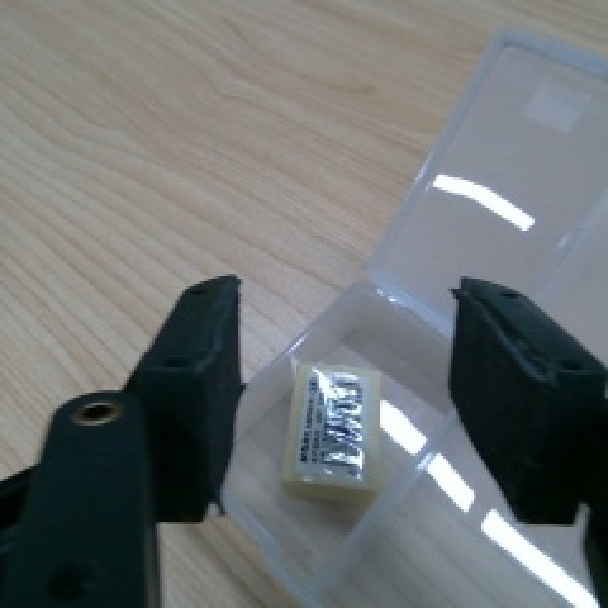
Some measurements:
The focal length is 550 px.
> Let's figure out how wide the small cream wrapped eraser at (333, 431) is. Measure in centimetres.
2.3 cm
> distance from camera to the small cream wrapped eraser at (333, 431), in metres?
0.141 m
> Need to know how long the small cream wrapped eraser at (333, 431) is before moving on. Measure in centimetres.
3.6 cm
